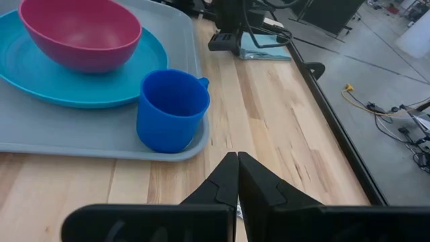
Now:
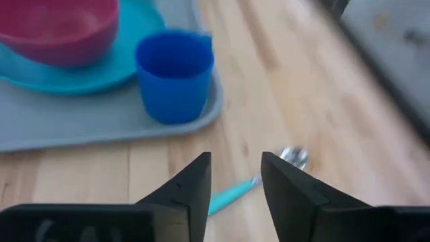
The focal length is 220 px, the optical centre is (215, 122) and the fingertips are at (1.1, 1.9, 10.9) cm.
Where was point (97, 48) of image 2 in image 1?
[111, 64]
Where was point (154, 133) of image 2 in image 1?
[142, 157]
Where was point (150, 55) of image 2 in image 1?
[156, 87]
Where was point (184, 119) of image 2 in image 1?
[170, 149]
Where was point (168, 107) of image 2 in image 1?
[161, 136]
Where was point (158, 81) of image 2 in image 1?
[157, 111]
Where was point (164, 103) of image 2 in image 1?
[158, 131]
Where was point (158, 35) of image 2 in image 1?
[167, 73]
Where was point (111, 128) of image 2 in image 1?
[101, 144]
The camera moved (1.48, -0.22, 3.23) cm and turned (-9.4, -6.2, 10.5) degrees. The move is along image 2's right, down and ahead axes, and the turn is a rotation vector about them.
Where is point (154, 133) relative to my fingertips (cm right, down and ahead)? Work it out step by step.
Match in image 1: (142, 157)
Lens distortion: small
With the camera's turn undone = (142, 157) rotated by (9.4, 6.2, -10.5) degrees = (172, 130)
Disparity in x = 172 − 154 = 18 px
Pixels from centre = 172 − 215 = -43 px
Depth = (focal length × move right − pixels from centre × move ahead) ÷ disparity = (220 × 1.48 − (-43) × 3.23) ÷ 18 = (325.6 − (-138.89)) ÷ 18 = 464.49 ÷ 18 = 25.8 cm
Right of the camera = (x − centre x) × depth ÷ focal length = (154 − 215) × 25.8 ÷ 220 = -7.2 cm
Down from the camera = (y − centre y) × depth ÷ focal length = (133 − 122) × 25.8 ÷ 220 = 1.3 cm
Offset = (right, down, depth) − fingertips = (-7.2, 1.3, 25.8) − (1.1, 1.9, 10.9) = (-8.3, -0.6, 14.9) cm
Between the fingers? no
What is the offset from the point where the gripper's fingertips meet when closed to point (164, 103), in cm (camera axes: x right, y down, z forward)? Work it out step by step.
Match in image 1: (158, 131)
Lens distortion: small
With the camera's turn undone = (158, 131) rotated by (9.4, 6.2, -10.5) degrees = (182, 103)
Disparity in x = 182 − 164 = 18 px
Pixels from centre = 182 − 215 = -33 px
Depth = (focal length × move right − pixels from centre × move ahead) ÷ disparity = (220 × 1.48 − (-33) × 3.23) ÷ 18 = (325.6 − (-106.59)) ÷ 18 = 432.19 ÷ 18 = 24.0 cm
Right of the camera = (x − centre x) × depth ÷ focal length = (164 − 215) × 24.0 ÷ 220 = -5.6 cm
Down from the camera = (y − centre y) × depth ÷ focal length = (103 − 122) × 24.0 ÷ 220 = -2.1 cm
Offset = (right, down, depth) − fingertips = (-5.6, -2.1, 24.0) − (1.1, 1.9, 10.9) = (-6.7, -4.0, 13.1) cm
Between the fingers? no
